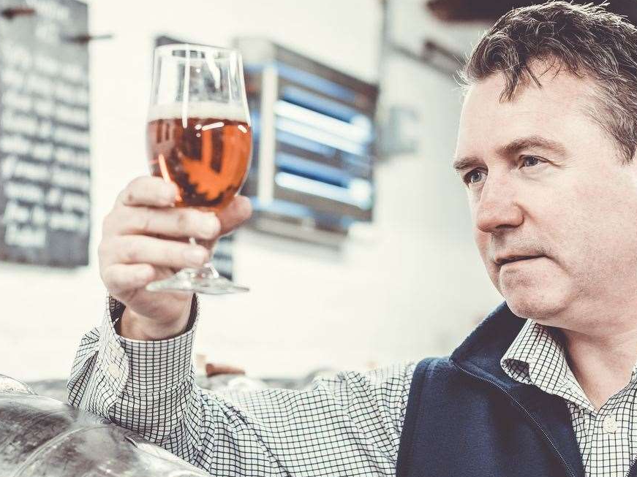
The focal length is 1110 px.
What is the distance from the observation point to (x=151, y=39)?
140 inches

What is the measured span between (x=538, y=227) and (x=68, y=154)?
5.73 feet

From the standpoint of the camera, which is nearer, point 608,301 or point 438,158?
point 608,301

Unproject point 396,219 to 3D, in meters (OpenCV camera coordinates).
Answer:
(0.36, -0.09, 5.29)

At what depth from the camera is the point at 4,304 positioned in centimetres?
294

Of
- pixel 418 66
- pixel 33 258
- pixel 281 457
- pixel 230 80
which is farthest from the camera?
pixel 418 66

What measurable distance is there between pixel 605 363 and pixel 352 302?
2.88 metres

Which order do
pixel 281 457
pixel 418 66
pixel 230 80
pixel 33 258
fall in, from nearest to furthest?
pixel 230 80 → pixel 281 457 → pixel 33 258 → pixel 418 66

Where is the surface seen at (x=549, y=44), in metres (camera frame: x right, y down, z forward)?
(0.39, -0.33, 1.92)

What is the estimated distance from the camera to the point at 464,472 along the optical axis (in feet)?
6.12

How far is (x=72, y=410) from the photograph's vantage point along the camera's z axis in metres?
1.42

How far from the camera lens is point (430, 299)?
557 centimetres

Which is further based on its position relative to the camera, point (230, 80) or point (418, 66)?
point (418, 66)

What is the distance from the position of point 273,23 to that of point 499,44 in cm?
243

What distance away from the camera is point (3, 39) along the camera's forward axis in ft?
9.60

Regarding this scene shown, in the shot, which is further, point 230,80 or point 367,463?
point 367,463

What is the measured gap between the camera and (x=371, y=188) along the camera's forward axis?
16.0 ft

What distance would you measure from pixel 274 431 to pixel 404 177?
3573 millimetres

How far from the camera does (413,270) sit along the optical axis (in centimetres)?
542

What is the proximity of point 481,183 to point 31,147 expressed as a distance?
155cm

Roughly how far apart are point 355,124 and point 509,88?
2918 mm

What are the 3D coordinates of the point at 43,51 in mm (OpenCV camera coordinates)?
(-766, -521, 3075)

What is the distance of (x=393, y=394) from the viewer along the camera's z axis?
2004mm
